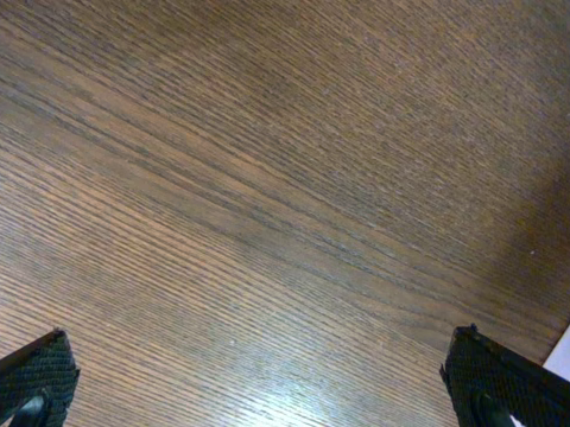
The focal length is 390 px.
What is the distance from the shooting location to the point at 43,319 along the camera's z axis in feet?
0.46

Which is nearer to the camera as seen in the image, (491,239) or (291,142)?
(291,142)

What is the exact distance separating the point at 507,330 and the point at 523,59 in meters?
0.12

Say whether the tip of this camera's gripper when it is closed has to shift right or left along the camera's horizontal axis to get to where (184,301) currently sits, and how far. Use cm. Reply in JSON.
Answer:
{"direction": "left", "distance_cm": 3.4}

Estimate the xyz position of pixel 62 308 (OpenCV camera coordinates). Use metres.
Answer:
(-0.084, 0.036, 0.141)

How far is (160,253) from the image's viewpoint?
145mm

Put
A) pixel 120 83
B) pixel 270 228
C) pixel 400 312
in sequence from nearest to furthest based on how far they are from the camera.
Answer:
pixel 120 83
pixel 270 228
pixel 400 312

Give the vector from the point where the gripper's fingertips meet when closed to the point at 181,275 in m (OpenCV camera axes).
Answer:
(-0.034, -0.010, 0.053)

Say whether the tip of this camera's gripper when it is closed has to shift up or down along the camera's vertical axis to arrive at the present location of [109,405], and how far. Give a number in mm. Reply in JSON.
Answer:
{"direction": "down", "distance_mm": 44}

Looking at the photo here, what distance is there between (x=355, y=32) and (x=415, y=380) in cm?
15.4

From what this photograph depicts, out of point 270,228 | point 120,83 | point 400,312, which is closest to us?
point 120,83

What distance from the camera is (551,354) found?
19.3cm

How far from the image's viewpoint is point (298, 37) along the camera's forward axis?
0.14 meters

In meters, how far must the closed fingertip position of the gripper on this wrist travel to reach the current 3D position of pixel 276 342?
0.07

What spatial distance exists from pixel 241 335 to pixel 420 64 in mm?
130

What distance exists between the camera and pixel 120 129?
0.439 feet

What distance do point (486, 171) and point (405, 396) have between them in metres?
0.11

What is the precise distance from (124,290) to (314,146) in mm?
92

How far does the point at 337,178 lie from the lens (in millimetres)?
155

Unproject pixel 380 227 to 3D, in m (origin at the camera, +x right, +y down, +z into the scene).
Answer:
(0.039, 0.006, 0.163)

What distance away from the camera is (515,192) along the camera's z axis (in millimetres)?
174

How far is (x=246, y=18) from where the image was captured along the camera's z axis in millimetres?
136

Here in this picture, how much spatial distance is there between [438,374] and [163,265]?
137 mm

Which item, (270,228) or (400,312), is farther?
(400,312)

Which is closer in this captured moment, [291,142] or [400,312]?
[291,142]

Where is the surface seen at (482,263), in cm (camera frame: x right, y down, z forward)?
(8.9, 2.3, 17.8)

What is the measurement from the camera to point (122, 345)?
0.15 m
